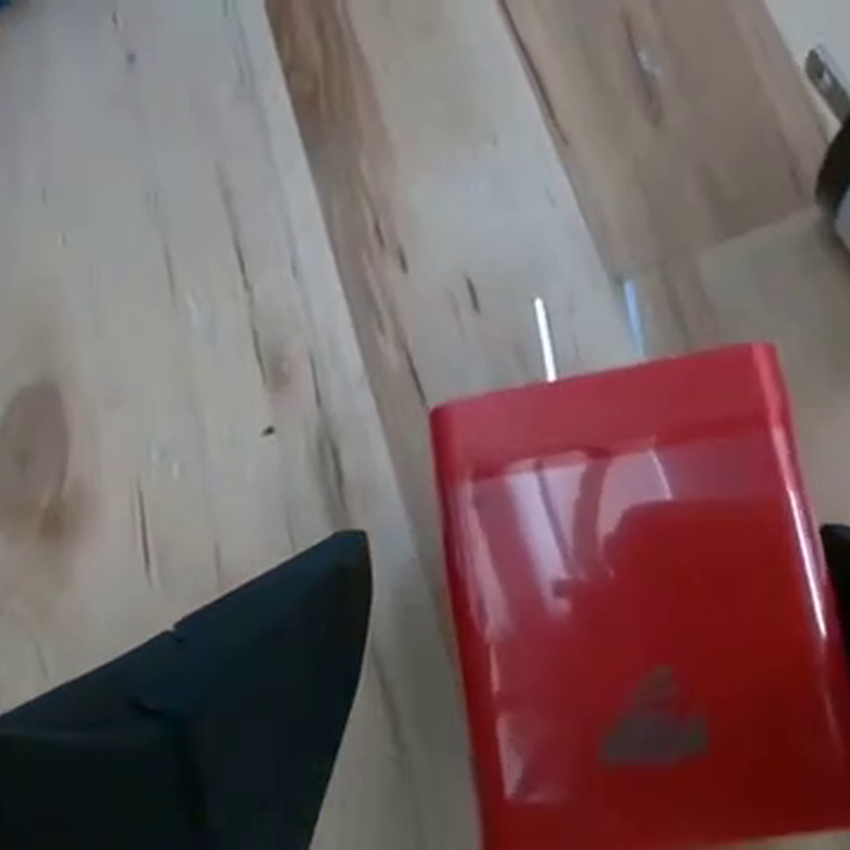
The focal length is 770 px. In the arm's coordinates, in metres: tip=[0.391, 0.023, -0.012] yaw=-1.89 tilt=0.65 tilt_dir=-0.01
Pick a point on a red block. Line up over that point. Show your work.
Red block: pixel (652, 593)
Where the gripper would land: (610, 557)
Gap right in the picture ≈ 0.009 m
Gap up in the picture ≈ -0.007 m
Picture right, in the arm's axes = (cos(yaw), sin(yaw)) = (cos(-1.89), sin(-1.89)) = (-0.314, -0.949)
Picture up, in the arm's axes = (-sin(yaw), cos(yaw)) = (0.949, -0.314)
Move = gap right × picture right + gap up × picture up = 0.009 × (-0.314, -0.949) + (-0.007) × (0.949, -0.314) = (-0.009, -0.006) m
New position = tip + move = (0.391, 0.023) + (-0.009, -0.006) = (0.382, 0.017) m
Length of the move = √((-0.009)² + (-0.006)²) = 0.011 m
Lined up before moving (within 0.02 m)? 0.011 < 0.02, so yes
